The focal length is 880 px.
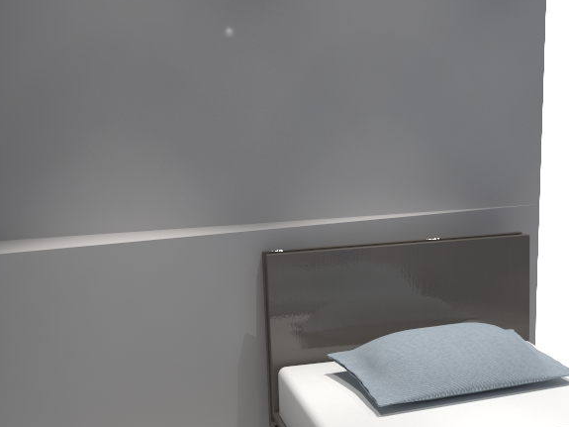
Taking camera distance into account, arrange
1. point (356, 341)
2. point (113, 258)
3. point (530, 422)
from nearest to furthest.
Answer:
point (530, 422) → point (113, 258) → point (356, 341)

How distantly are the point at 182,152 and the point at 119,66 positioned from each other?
14.5 inches

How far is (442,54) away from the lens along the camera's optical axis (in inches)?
133

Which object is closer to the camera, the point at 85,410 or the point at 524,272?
the point at 85,410

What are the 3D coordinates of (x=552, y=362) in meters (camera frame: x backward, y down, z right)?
(-2.93, 0.50, 0.91)

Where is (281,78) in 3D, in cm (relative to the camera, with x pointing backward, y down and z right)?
(-324, -49, -1)

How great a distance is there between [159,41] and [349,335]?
1251 mm

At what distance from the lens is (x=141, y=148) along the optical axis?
3162mm

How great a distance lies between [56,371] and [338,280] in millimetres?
1032

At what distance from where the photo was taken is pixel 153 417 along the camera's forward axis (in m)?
3.13

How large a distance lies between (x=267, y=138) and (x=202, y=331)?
2.45 feet

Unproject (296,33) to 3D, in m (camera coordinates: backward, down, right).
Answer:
(-3.23, -0.65, 0.04)

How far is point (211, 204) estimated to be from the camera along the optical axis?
3.25 meters

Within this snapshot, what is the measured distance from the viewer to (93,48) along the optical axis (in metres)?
3.07

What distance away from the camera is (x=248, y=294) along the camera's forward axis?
10.5 feet

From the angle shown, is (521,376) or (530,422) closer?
(530,422)

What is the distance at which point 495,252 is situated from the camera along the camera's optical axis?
331 centimetres

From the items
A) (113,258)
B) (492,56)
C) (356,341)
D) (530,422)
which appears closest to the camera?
(530,422)

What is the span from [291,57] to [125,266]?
969mm

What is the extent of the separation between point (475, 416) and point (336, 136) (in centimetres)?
121

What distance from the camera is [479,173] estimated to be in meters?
3.48

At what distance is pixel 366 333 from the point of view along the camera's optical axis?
3.22m

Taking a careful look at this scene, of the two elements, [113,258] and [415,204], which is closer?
[113,258]
